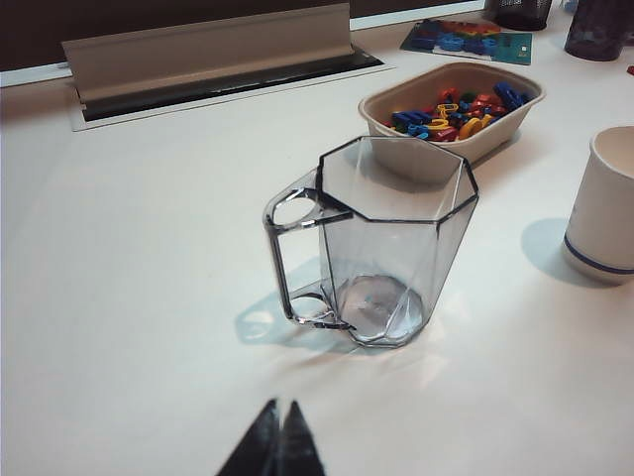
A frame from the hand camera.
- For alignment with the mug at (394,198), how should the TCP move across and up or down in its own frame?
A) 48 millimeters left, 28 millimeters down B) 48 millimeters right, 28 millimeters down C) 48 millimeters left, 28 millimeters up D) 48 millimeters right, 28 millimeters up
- B)
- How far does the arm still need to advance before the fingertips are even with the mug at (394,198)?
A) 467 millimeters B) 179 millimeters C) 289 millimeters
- B)
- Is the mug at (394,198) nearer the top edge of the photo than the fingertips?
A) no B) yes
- B)
